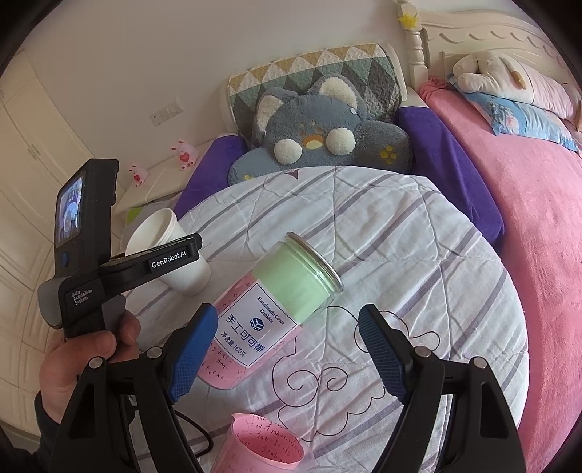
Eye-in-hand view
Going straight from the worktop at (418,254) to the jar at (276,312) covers 6 inches.
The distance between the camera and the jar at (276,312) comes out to 6 inches.
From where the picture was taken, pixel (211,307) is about 4 inches away.
